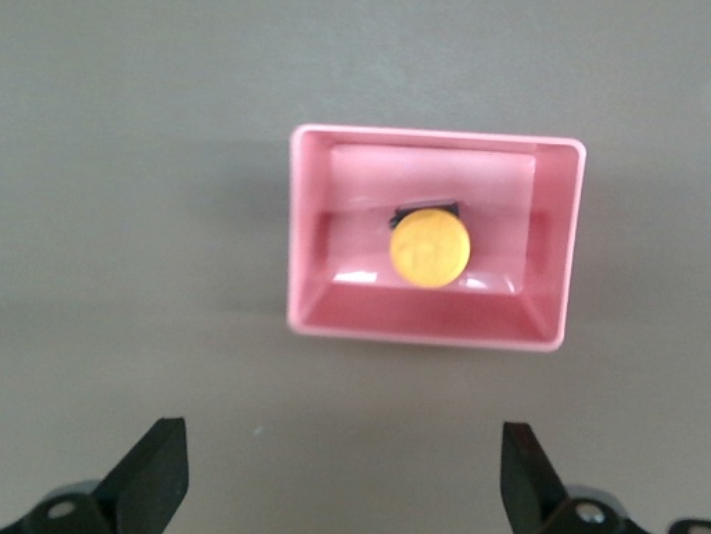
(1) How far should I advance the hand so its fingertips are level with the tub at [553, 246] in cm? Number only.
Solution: 14.0
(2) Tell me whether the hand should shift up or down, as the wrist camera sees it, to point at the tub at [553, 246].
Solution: up
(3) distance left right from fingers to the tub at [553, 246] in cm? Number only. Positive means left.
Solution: -10.7
